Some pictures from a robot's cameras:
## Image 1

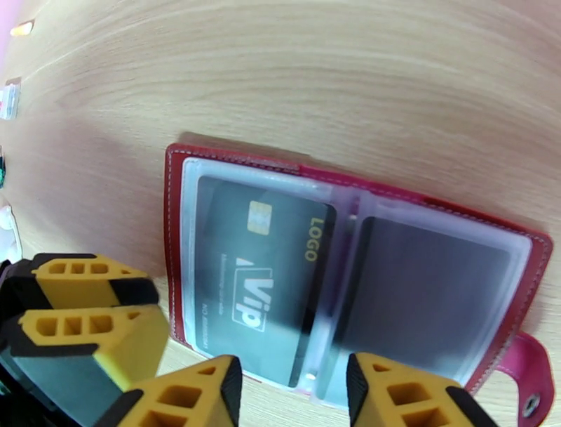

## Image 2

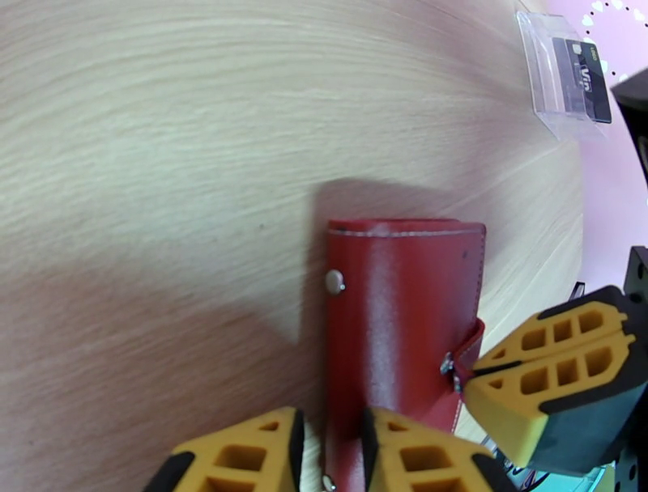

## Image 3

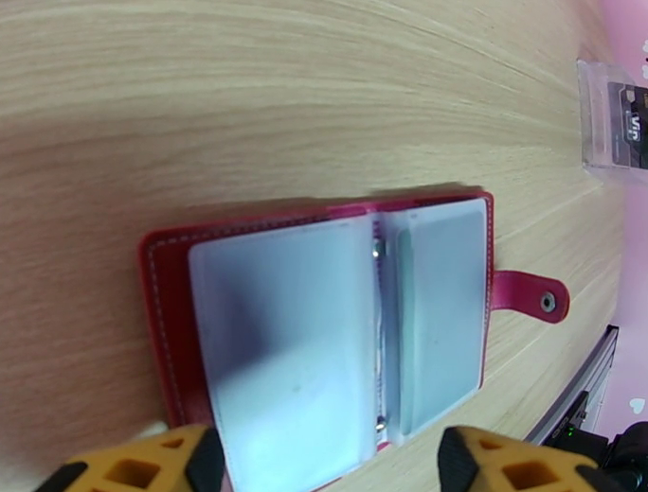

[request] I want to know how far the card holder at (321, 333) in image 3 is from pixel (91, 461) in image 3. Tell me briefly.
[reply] Just about 7.5 cm.
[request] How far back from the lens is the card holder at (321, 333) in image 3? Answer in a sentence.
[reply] The camera is 11.6 cm from the card holder at (321, 333) in image 3.
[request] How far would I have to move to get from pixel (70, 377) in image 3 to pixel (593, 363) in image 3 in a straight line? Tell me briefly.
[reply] Roughly 56.0 cm.
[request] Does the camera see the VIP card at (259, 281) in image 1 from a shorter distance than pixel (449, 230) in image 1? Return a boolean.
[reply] False
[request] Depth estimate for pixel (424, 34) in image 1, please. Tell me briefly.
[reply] 7.5 cm or so.
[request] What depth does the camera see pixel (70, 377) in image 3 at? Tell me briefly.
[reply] It's 8.2 cm away.
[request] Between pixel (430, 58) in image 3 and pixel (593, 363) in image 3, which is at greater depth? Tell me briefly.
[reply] I'd go with pixel (593, 363) in image 3.
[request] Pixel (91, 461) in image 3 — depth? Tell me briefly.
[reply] I'd say 6.2 cm.
